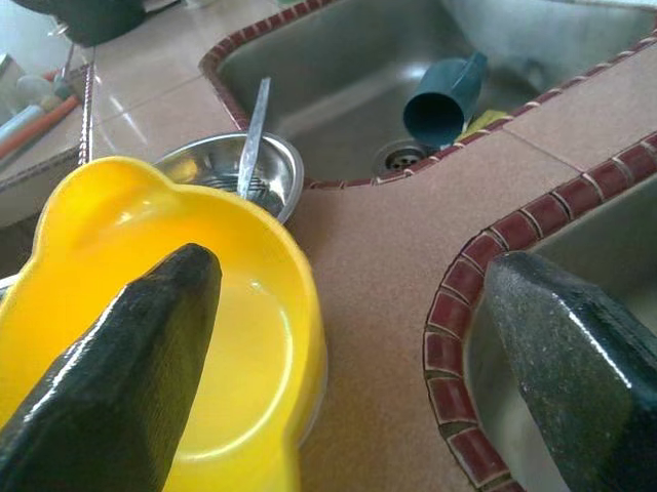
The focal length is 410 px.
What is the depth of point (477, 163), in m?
0.241
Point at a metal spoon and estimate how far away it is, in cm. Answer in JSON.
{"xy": [249, 153], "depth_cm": 27.3}
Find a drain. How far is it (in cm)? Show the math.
Position in the image: (400, 154)
Opposite edges: (374, 164), (424, 147)
Apparent size = √((424 − 374)² + (164 − 147)²) = 53 px
True size ≈ 6.7 cm
Depth = focal length × true size ÷ apparent size = 410 × 6.7 ÷ 53 = 51.8 cm
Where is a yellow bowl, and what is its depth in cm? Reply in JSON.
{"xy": [115, 217], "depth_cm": 16.6}
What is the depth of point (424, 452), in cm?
14.9
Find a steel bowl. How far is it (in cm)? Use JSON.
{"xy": [208, 161], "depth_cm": 28.9}
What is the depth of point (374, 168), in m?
0.536
